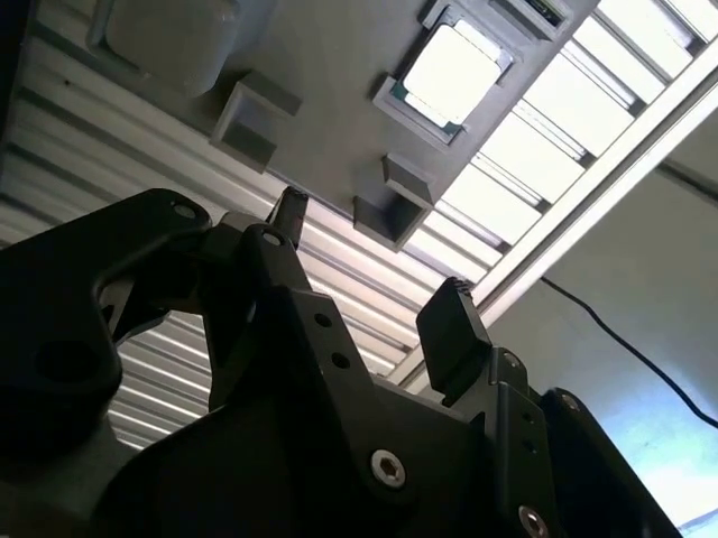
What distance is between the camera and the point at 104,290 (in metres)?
0.074

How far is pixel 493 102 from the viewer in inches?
10.26

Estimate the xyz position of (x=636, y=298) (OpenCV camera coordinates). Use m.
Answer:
(0.887, 0.097, 1.401)

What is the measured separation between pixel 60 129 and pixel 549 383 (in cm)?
168.3

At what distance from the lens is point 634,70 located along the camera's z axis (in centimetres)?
26.0

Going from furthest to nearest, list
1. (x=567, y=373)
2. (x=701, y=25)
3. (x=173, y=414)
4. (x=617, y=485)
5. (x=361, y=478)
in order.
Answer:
(x=567, y=373), (x=173, y=414), (x=701, y=25), (x=617, y=485), (x=361, y=478)

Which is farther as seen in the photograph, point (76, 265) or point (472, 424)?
point (472, 424)

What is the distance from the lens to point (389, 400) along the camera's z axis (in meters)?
0.086

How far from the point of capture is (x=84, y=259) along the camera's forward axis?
2.96 inches

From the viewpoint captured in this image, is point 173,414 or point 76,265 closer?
point 76,265

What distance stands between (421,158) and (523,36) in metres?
0.087

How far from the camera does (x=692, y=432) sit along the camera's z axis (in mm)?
1782

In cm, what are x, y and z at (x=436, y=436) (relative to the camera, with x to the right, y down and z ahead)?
(1.5, 3.2, 8.3)

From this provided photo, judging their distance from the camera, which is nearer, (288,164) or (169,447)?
(169,447)

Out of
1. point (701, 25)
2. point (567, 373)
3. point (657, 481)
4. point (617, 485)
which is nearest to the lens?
point (617, 485)

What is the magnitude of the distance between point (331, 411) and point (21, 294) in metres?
0.048

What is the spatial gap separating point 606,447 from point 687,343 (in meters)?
1.794

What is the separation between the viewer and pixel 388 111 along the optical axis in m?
0.254

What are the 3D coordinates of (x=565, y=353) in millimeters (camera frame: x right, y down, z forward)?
(723, 298, 1535)

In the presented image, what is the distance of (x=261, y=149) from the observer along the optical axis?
260mm

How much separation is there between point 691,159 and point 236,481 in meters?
0.741

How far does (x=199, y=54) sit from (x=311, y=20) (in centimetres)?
13.8

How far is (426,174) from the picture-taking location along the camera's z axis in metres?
0.286
